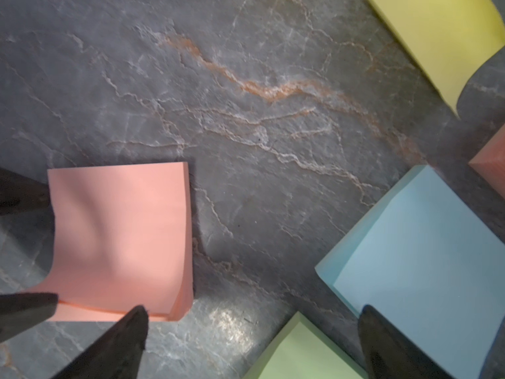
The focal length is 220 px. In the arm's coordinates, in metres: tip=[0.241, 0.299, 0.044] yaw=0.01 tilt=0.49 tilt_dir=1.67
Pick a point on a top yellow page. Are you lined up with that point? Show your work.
Top yellow page: at (451, 33)
Spot straight below the gripper: (254, 289)
Offset right in the picture: about 0.103 m
Offset up in the picture: about 0.130 m
Picture right, in the arm's axes = (cos(yaw), sin(yaw)) = (cos(0.01), sin(0.01)) = (1.000, 0.010)
Picture up, in the arm's axes = (-sin(yaw), cos(yaw)) = (-0.010, 1.000)
Move = offset right * picture right + offset up * picture up = 0.103 * (1.000, 0.010) + 0.130 * (-0.010, 1.000) = (0.102, 0.131) m
Target = tip + move = (0.241, 0.299) + (0.102, 0.131) = (0.343, 0.430) m
Distance to move = sqrt(0.102^2 + 0.131^2) = 0.166 m
Lined up (within 0.02 m)? 0.166 >= 0.02, so no
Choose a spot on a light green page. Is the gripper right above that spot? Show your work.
Light green page: at (309, 369)
Spot straight below the gripper: (254, 289)
Offset right in the picture: about 0.029 m
Offset up in the picture: about -0.034 m
Picture right, in the arm's axes = (cos(yaw), sin(yaw)) = (cos(0.01), sin(0.01)) = (1.000, 0.010)
Picture up, in the arm's axes = (-sin(yaw), cos(yaw)) = (-0.010, 1.000)
Move = offset right * picture right + offset up * picture up = 0.029 * (1.000, 0.010) + (-0.034) * (-0.010, 1.000) = (0.029, -0.034) m
Target = tip + move = (0.241, 0.299) + (0.029, -0.034) = (0.270, 0.265) m
Distance to move = sqrt(0.029^2 + (-0.034)^2) = 0.045 m
Lined up (within 0.02 m)? 0.045 >= 0.02, so no
